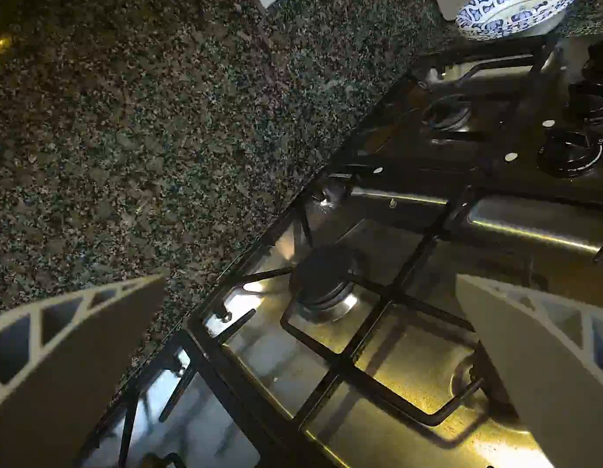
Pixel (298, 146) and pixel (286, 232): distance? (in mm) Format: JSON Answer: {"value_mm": 160}
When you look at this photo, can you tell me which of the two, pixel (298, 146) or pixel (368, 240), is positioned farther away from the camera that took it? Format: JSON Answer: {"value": "pixel (298, 146)"}
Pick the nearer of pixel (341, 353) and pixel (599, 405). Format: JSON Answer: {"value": "pixel (599, 405)"}
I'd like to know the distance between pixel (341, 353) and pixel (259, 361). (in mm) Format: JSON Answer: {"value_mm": 110}
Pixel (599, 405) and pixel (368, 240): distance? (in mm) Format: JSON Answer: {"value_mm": 407}
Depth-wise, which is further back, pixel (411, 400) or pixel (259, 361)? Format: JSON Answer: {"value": "pixel (259, 361)"}
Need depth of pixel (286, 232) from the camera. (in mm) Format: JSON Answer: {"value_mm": 570}
